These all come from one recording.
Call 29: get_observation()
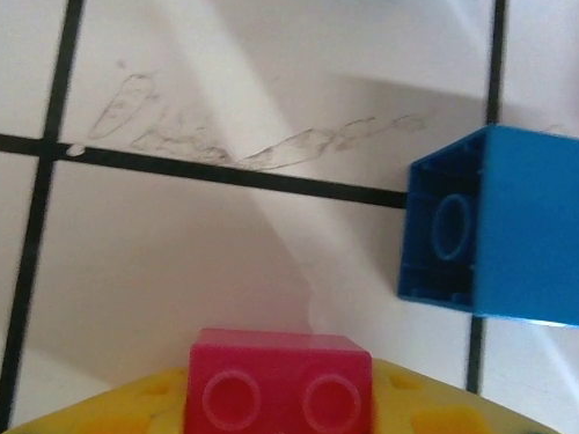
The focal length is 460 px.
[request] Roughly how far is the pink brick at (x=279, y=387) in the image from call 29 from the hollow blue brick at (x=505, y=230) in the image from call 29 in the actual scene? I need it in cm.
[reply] Just about 4.5 cm.
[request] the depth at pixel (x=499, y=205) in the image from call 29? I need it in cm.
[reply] That's 7.7 cm.
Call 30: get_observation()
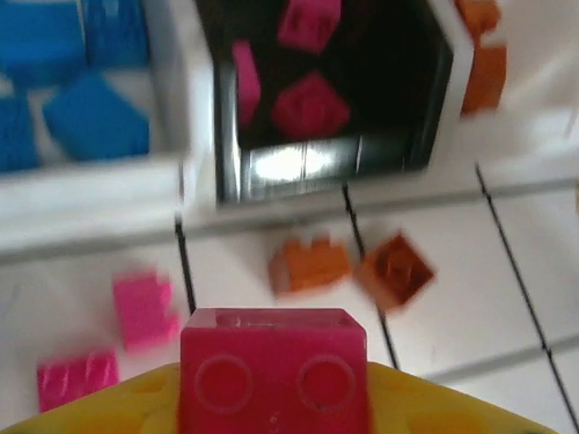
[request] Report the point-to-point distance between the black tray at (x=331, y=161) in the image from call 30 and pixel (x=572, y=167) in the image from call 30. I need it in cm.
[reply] roughly 21.0 cm
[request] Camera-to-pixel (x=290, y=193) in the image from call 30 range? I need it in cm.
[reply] Depth: 23.0 cm.
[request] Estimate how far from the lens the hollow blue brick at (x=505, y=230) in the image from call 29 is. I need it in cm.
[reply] I'd estimate 7.6 cm.
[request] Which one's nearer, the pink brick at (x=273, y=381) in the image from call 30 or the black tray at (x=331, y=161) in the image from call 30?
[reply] The pink brick is nearer the lens.
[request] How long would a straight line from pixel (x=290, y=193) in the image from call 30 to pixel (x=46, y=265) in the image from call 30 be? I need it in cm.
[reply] approx 12.2 cm
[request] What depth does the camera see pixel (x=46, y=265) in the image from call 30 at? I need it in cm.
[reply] It's about 21.0 cm away.
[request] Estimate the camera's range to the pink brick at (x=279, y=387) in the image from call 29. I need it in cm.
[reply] The pink brick at (x=279, y=387) in the image from call 29 sits about 7.5 cm away.
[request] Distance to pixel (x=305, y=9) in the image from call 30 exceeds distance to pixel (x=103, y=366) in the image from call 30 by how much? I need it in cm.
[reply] Estimated 9.5 cm.
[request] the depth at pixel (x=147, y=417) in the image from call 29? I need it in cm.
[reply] 6.8 cm from the camera.
